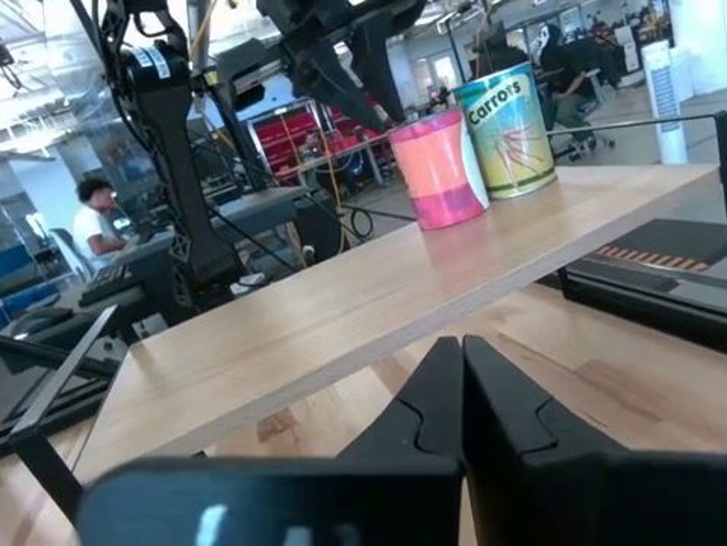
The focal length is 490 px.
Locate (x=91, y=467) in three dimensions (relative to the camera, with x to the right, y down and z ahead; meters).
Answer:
(-0.127, 0.091, 0.238)

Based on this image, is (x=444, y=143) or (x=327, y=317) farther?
(x=444, y=143)

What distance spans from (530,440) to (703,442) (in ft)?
1.01

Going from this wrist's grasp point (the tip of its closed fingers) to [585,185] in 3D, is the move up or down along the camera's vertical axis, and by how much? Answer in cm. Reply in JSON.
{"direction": "up", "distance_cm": 8.9}

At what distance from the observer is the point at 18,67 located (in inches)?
145.35

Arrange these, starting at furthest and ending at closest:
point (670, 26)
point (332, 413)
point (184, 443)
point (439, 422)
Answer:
point (670, 26) > point (332, 413) > point (184, 443) > point (439, 422)

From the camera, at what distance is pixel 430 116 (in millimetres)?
385

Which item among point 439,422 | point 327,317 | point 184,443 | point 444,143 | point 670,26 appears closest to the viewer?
point 439,422

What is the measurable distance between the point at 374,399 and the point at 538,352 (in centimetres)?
16.6

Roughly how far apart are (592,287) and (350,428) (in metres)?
0.28

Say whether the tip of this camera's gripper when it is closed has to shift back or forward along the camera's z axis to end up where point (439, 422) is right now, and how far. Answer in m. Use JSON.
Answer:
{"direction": "back", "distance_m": 0.043}

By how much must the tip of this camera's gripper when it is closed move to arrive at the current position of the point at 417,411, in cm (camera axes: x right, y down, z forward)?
(-1.2, 0.0, -4.0)

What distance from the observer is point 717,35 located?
3.90 metres

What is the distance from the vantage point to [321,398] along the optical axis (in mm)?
527

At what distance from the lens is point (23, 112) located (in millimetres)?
3768

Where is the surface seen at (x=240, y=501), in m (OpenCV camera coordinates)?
(-0.009, 0.016, 0.036)

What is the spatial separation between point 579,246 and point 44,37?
4.50m

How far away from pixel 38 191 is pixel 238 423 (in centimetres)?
422.0

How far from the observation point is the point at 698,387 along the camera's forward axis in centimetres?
33.3

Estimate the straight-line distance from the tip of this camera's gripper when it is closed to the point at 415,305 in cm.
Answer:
17.5

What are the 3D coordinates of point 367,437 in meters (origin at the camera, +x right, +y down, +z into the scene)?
(0.001, 0.021, 0.063)

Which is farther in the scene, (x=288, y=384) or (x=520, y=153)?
(x=520, y=153)

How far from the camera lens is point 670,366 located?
1.195 ft

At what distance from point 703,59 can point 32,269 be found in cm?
562.8

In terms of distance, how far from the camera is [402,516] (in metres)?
0.04

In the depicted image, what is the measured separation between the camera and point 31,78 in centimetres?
372.8

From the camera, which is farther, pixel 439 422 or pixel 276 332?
pixel 276 332
